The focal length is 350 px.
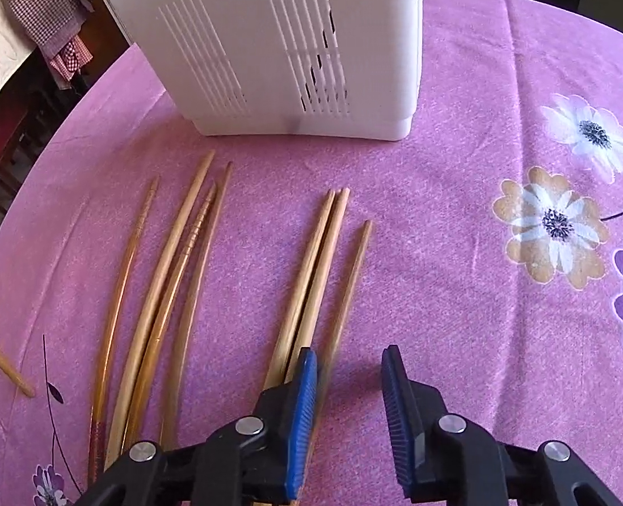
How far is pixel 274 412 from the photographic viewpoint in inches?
3.34

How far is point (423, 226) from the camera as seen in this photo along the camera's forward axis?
14.6 cm

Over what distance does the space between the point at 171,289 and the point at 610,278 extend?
0.674 feet

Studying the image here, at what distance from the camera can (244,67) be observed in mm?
145

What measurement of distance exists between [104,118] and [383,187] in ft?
0.865

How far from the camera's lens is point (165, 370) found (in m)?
0.143

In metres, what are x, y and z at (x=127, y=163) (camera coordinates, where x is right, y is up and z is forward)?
(-0.130, 0.064, 0.216)

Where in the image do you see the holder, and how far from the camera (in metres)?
(278, 15), 0.114 metres

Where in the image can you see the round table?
(517, 72)

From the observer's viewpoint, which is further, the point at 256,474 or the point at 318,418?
the point at 318,418

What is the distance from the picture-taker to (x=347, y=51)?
12.5 cm

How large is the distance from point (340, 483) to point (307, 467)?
1.4 centimetres

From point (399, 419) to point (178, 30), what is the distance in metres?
0.173

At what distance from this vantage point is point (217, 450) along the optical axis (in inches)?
2.65

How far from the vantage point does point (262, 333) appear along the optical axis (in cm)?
14.1

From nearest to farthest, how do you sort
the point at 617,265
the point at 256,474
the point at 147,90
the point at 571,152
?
the point at 256,474 → the point at 617,265 → the point at 571,152 → the point at 147,90

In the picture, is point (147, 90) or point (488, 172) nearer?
point (488, 172)

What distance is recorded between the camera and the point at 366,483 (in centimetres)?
10.6

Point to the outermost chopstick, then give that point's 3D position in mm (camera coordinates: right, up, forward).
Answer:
[349, 286], at (15, -14, 140)

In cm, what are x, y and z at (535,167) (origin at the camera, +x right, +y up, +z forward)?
(11.2, 4.6, 14.7)
